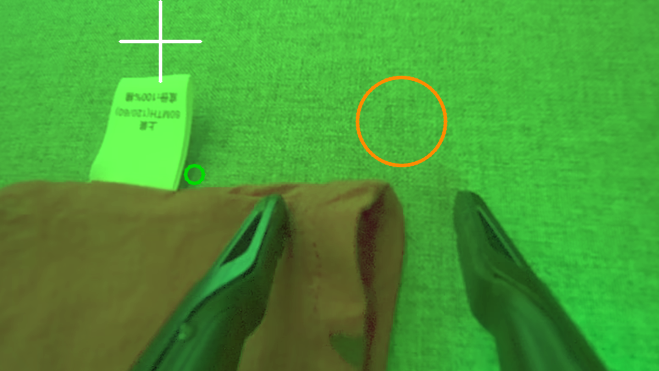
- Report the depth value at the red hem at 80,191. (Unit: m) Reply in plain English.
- Estimated at 0.120 m.
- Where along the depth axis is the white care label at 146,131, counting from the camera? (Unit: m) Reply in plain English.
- Roughly 0.120 m from the viewpoint.
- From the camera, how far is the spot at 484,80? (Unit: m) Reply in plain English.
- Around 0.111 m.
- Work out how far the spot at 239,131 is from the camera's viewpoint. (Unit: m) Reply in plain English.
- Somewhere near 0.121 m.
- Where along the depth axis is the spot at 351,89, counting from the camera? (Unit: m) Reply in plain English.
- It's 0.119 m away.
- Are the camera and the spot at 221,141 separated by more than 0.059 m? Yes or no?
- Yes
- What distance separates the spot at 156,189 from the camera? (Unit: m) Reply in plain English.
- 0.116 m, roughly.
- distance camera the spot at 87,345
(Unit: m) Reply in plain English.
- Its depth is about 0.104 m.
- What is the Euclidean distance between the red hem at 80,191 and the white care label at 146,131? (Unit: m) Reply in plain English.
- About 0.024 m apart.
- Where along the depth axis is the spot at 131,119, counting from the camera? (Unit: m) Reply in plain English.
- Maybe 0.123 m.
